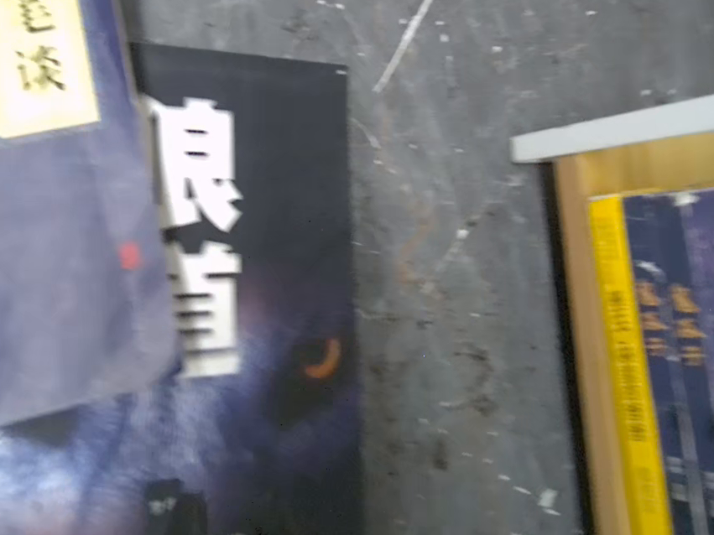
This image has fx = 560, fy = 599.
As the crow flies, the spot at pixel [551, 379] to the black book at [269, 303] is 17.0 cm.
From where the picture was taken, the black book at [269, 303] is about 21.1 cm away.
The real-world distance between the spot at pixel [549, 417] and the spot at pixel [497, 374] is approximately 3.9 cm.
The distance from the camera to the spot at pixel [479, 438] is 29.1 cm.
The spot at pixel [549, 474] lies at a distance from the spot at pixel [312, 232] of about 17.9 cm.
